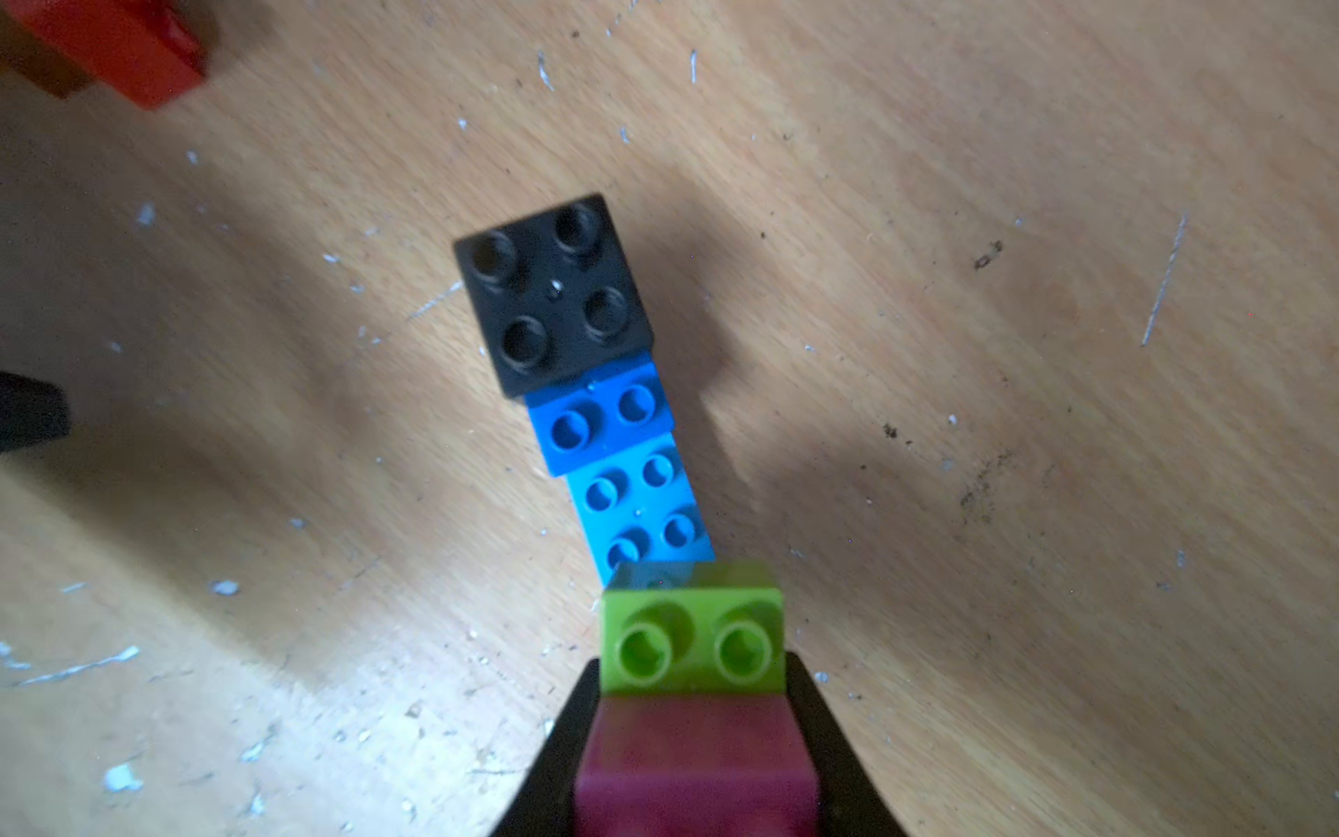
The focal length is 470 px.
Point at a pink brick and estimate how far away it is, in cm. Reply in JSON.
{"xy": [699, 765], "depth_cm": 5.9}
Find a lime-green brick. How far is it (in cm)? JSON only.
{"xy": [690, 620], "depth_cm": 7.2}
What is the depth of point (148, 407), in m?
0.140
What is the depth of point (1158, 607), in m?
0.161
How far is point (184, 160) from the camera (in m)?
0.146
